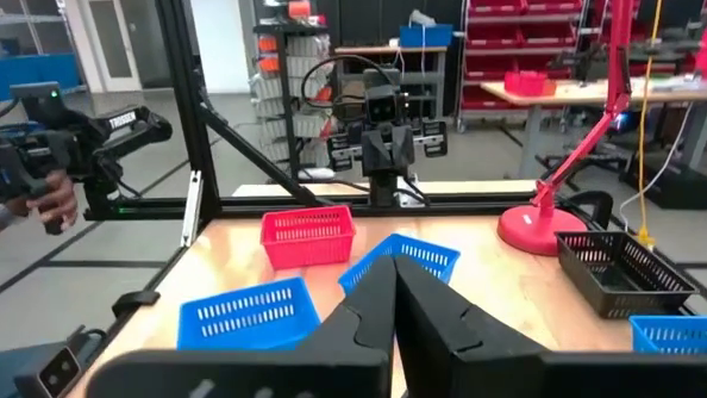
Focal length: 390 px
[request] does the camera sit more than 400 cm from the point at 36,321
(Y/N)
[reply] N
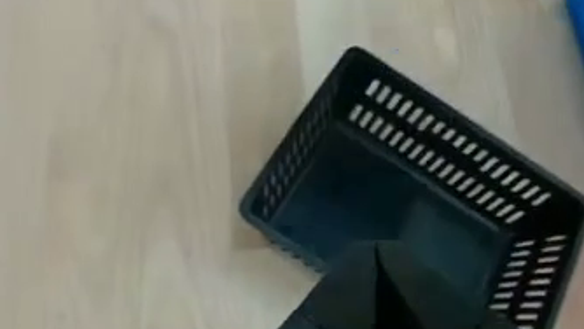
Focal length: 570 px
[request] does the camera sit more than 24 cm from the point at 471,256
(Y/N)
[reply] Y
